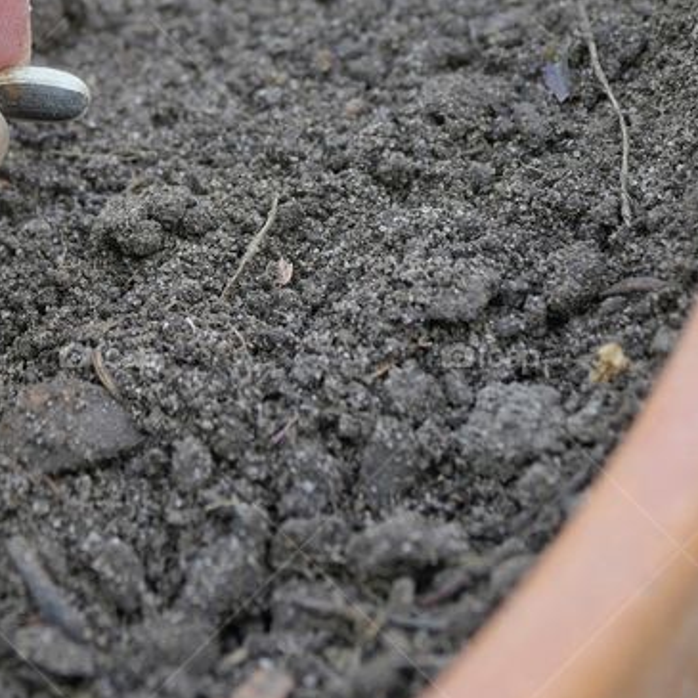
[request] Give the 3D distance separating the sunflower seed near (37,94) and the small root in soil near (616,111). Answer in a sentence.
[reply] My estimate is 5.8 centimeters.
